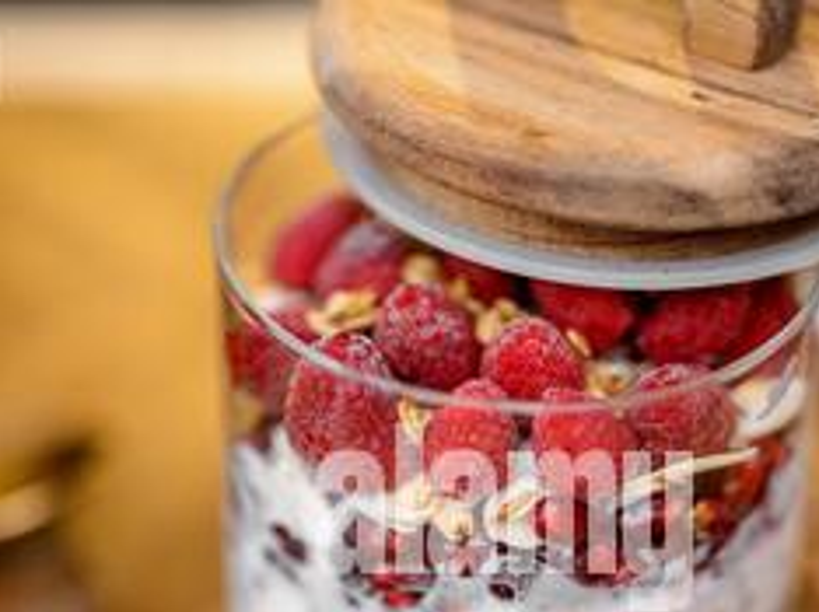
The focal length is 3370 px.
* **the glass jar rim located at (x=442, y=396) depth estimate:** 49.0 centimeters
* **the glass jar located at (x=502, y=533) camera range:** 49.5 centimeters
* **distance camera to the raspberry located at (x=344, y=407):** 49.5 centimeters
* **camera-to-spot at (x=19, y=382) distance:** 64.2 centimeters
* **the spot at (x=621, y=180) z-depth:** 48.4 centimeters
